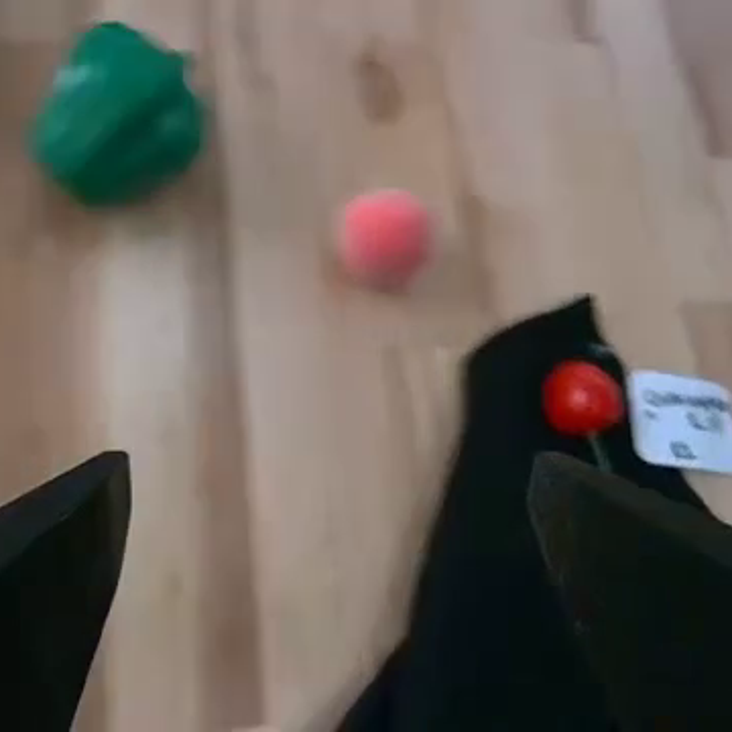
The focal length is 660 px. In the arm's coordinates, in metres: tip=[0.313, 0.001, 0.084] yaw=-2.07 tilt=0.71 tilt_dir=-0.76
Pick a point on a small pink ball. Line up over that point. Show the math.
Small pink ball: pixel (387, 216)
Where the gripper would land: (252, 539)
Offset right in the picture ≈ 0.039 m
Offset up in the picture ≈ 0.102 m
Picture right, in the arm's axes = (cos(yaw), sin(yaw)) = (cos(-2.07), sin(-2.07)) = (-0.479, -0.878)
Picture up, in the arm's axes = (-sin(yaw), cos(yaw)) = (0.878, -0.479)
Move = offset right · picture right + offset up · picture up = 0.039 · (-0.479, -0.878) + 0.102 · (0.878, -0.479) = (0.071, -0.083) m
Goal = tip + move = (0.313, 0.001) + (0.071, -0.083) = (0.384, -0.082) m
Length of the move = √(0.071² + (-0.083)²) = 0.109 m
Lined up before the move (within 0.02 m)? 0.109 ≥ 0.02, so no
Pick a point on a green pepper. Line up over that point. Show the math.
Green pepper: pixel (120, 120)
Where the gripper would land: (252, 539)
Offset right in the picture ≈ -0.047 m
Offset up in the picture ≈ 0.116 m
Picture right, in the arm's axes = (cos(yaw), sin(yaw)) = (cos(-2.07), sin(-2.07)) = (-0.479, -0.878)
Picture up, in the arm's axes = (-sin(yaw), cos(yaw)) = (0.878, -0.479)
Move = offset right · picture right + offset up · picture up = -0.047 · (-0.479, -0.878) + 0.116 · (0.878, -0.479) = (0.124, -0.014) m
Goal = tip + move = (0.313, 0.001) + (0.124, -0.014) = (0.437, -0.013) m
Length of the move = √(0.124² + (-0.014)²) = 0.125 m
Lined up before the move (within 0.02 m)? 0.125 ≥ 0.02, so no
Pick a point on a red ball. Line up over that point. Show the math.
Red ball: pixel (580, 389)
Where the gripper would land: (252, 539)
Offset right in the picture ≈ 0.108 m
Offset up in the picture ≈ 0.049 m
Picture right, in the arm's axes = (cos(yaw), sin(yaw)) = (cos(-2.07), sin(-2.07)) = (-0.479, -0.878)
Picture up, in the arm's axes = (-sin(yaw), cos(yaw)) = (0.878, -0.479)
Move = offset right · picture right + offset up · picture up = 0.108 · (-0.479, -0.878) + 0.049 · (0.878, -0.479) = (-0.009, -0.118) m
Goal = tip + move = (0.313, 0.001) + (-0.009, -0.118) = (0.304, -0.117) m
Length of the move = √((-0.009)² + (-0.118)²) = 0.118 m
Lined up before the move (within 0.02 m)? 0.118 ≥ 0.02, so no
